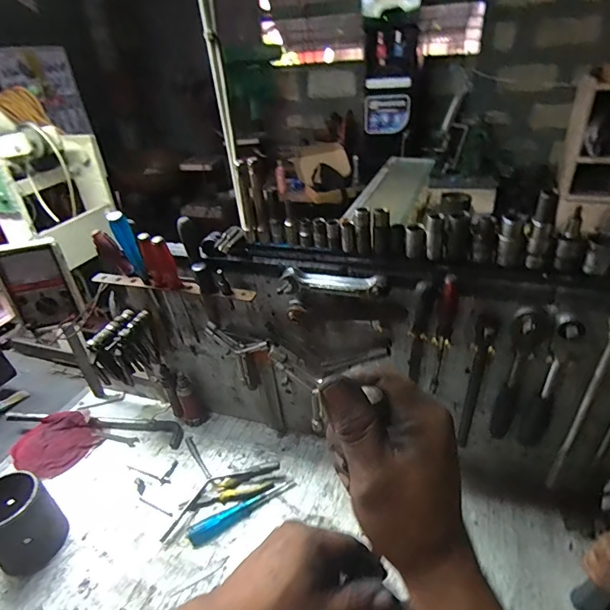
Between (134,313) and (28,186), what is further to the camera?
(28,186)

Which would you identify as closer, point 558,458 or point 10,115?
point 558,458

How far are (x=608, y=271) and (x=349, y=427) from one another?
0.446 metres

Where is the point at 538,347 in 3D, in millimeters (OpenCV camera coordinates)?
(312, 58, 581)

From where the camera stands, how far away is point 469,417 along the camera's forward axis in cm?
69.2

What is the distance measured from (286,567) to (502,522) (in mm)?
523

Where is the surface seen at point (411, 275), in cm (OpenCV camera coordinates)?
(14.9, -4.0, 61.4)

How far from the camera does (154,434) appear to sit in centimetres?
93.0

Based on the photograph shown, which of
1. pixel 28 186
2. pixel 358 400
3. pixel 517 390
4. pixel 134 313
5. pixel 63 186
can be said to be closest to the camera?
pixel 358 400

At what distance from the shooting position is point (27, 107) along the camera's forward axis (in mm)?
1454

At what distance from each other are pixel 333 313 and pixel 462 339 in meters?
0.198

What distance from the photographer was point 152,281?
760 mm

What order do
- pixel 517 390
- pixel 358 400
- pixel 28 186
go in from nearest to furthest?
pixel 358 400
pixel 517 390
pixel 28 186

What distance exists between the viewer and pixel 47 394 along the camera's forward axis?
1131 millimetres

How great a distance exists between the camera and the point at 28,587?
670 millimetres

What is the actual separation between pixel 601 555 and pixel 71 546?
78.6 centimetres

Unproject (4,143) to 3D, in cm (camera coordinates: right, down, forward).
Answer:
(-83.1, -44.4, 122.9)

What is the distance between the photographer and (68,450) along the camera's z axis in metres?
0.906

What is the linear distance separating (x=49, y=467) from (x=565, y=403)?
94.9 centimetres

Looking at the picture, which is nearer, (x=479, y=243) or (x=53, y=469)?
(x=479, y=243)

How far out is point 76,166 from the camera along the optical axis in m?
1.399

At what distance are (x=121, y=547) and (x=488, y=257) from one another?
73.8 cm

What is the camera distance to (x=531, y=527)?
68.7cm
